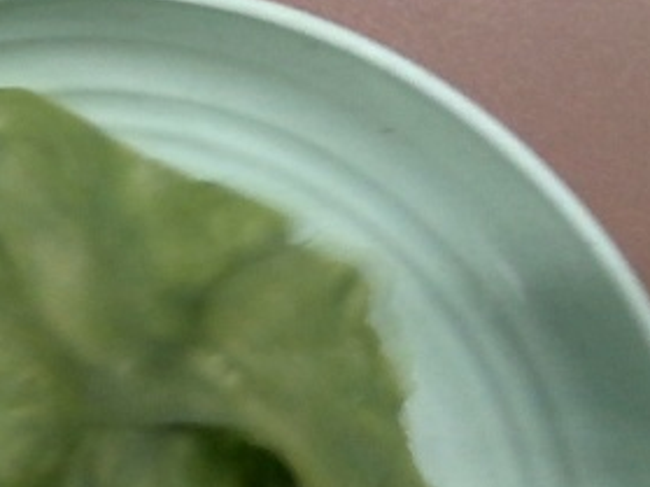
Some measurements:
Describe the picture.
A blurry close-up shows a green, lettuce-like item on a pale mint plate with a ridged rim, set on a brownish-pink surface.

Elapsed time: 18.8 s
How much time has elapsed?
18.8 s

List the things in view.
Green leafy item, pale mint plate, brownish-pink surface

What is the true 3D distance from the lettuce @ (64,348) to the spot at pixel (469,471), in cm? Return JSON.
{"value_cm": 8.1}

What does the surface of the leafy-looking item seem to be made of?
Green, leaf-like material

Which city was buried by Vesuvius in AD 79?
Pompeii was buried by the eruption of Vesuvius in AD 79.

